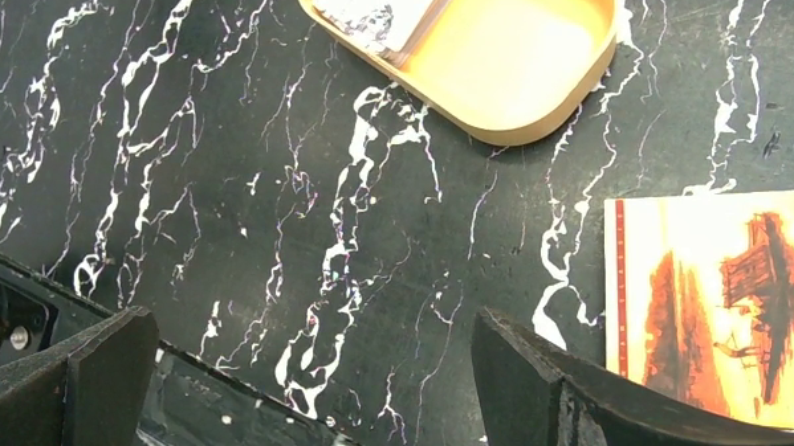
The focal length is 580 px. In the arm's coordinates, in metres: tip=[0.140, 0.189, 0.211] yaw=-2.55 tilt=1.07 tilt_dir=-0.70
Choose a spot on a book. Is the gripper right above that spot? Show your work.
Book: pixel (750, 277)
Going straight down, the gripper lands at: (481, 322)
Offset right in the image ≈ 0.128 m
Offset up in the image ≈ 0.019 m
Image right, in the arm's axes = (cos(yaw), sin(yaw)) = (cos(-2.55), sin(-2.55)) = (-0.830, -0.558)
Image up, in the arm's axes = (-sin(yaw), cos(yaw)) = (0.558, -0.830)
Move = offset right · image right + offset up · image up = 0.128 · (-0.830, -0.558) + 0.019 · (0.558, -0.830) = (-0.096, -0.087) m
Target = tip + move = (0.140, 0.189) + (-0.096, -0.087) = (0.044, 0.102) m
Distance to move = √((-0.096)² + (-0.087)²) = 0.130 m
Lined up (within 0.02 m)? 0.130 ≥ 0.02, so no
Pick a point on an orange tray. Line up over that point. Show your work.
Orange tray: pixel (509, 61)
Going straight down, the gripper lands at: (481, 322)
Offset right in the image ≈ 0.025 m
Offset up in the image ≈ 0.150 m
Image right, in the arm's axes = (cos(yaw), sin(yaw)) = (cos(-2.55), sin(-2.55)) = (-0.830, -0.558)
Image up, in the arm's axes = (-sin(yaw), cos(yaw)) = (0.558, -0.830)
Move = offset right · image right + offset up · image up = 0.025 · (-0.830, -0.558) + 0.150 · (0.558, -0.830) = (0.063, -0.138) m
Target = tip + move = (0.140, 0.189) + (0.063, -0.138) = (0.203, 0.051) m
Distance to move = √(0.063² + (-0.138)²) = 0.152 m
Lined up before moving (within 0.02 m)? 0.152 ≥ 0.02, so no
